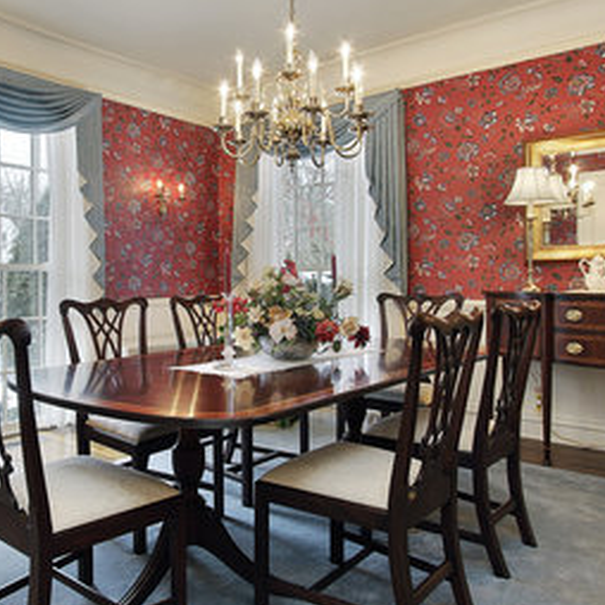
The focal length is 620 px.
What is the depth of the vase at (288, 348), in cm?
250.2
